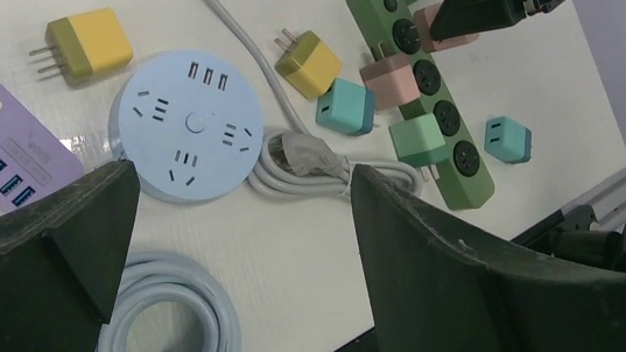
> To bring the round blue socket hub within the gripper's grasp, should the gripper travel toward the camera image's right side?
1) no 2) yes
1)
> If a plate must go to the left of both the round blue socket hub and the yellow plug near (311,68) in the image, which one must it go beside, the round blue socket hub or the yellow plug?
1) the round blue socket hub 2) the yellow plug
1)
> Taking the green power strip as zero, is the gripper's sideways error toward the camera's left or right?
1) right 2) left
2)
